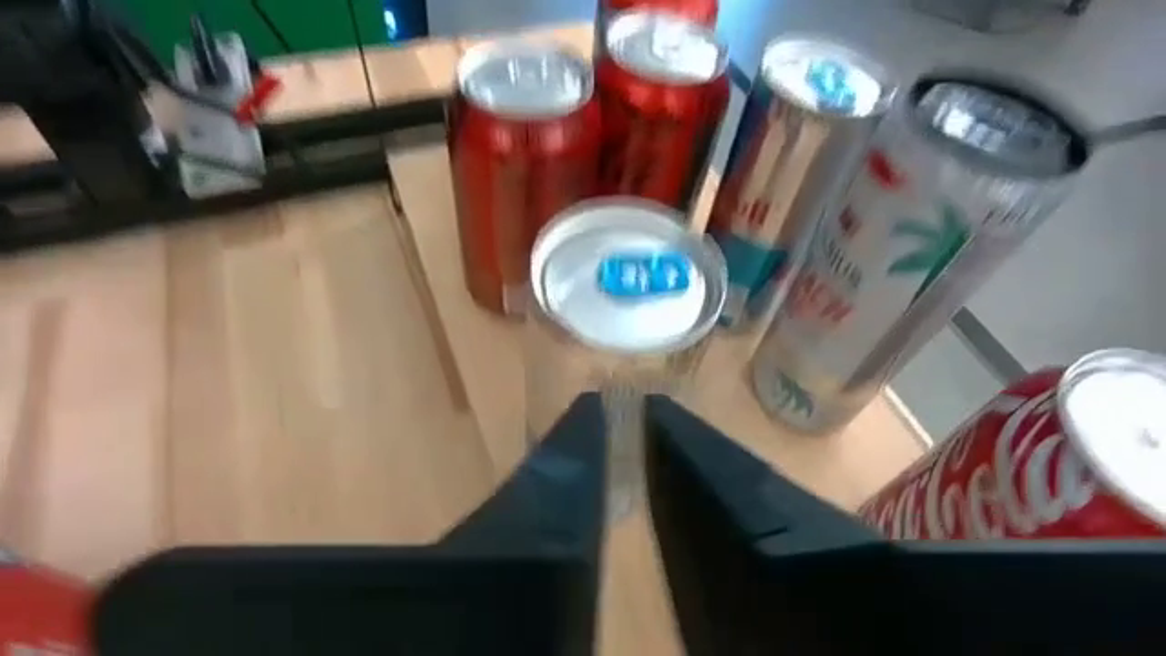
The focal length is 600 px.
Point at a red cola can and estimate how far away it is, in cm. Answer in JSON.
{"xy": [523, 112], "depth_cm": 21.8}
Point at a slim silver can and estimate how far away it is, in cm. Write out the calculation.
Location: (625, 272)
Opposite edges: (530, 316), (682, 381)
Apparent size = √((682 - 530)² + (381 - 316)²) = 165 px
Real size ≈ 4.5 cm
Depth = focal length · real size / apparent size = 600 · 4.5 / 165 = 16.4 cm
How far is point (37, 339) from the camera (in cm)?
33.4
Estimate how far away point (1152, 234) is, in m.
1.728
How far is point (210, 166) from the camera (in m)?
0.394
